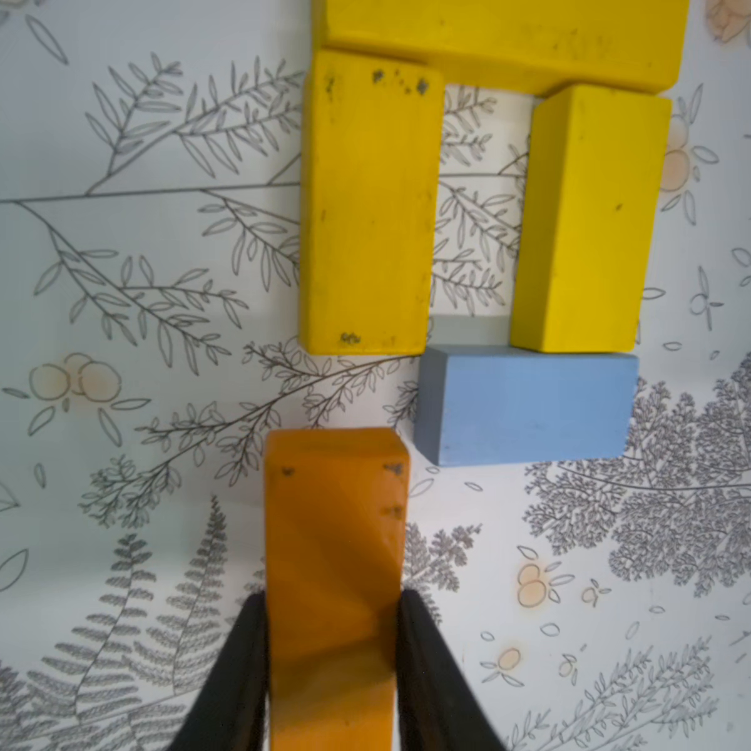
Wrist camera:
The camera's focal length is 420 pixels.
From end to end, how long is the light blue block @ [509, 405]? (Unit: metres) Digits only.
0.062
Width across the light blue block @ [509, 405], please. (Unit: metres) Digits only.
0.028
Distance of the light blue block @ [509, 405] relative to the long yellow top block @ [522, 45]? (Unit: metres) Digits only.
0.078
